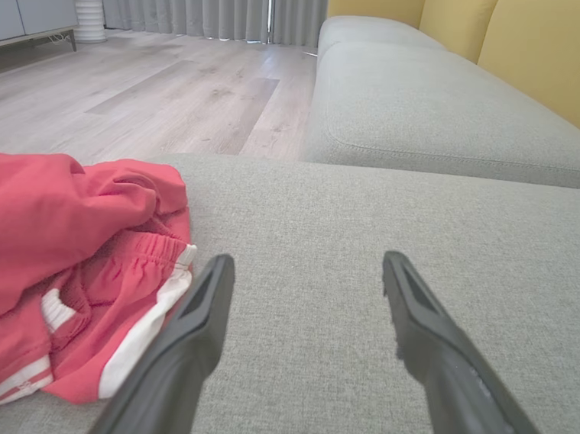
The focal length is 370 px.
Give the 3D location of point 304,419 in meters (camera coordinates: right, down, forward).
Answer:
(0.007, 0.101, 0.182)

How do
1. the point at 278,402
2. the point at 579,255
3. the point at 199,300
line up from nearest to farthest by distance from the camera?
the point at 199,300
the point at 278,402
the point at 579,255

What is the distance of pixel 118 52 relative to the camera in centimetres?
273.7

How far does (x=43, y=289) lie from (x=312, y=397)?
15.6cm

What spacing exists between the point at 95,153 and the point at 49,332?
1254 millimetres

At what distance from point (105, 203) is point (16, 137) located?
1486mm

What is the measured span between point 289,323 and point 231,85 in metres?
2.102

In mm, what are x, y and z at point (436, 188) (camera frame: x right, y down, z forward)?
(160, -32, 401)

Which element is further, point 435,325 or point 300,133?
point 300,133

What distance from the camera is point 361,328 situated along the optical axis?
0.227 metres

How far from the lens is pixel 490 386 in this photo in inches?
2.48

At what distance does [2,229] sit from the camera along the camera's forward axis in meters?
0.186

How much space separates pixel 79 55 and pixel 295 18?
1.810m

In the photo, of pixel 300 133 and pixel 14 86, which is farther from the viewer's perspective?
pixel 14 86

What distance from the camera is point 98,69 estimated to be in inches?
89.73

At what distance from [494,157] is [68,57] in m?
2.759

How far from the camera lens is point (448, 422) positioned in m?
0.065

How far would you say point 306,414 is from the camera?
184mm

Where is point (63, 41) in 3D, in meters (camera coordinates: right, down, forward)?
(-1.736, -1.347, 2.933)

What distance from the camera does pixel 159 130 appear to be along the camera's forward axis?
1506mm

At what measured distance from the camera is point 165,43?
315.6 cm

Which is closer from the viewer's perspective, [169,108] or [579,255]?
[579,255]

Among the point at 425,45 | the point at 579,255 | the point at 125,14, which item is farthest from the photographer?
the point at 125,14
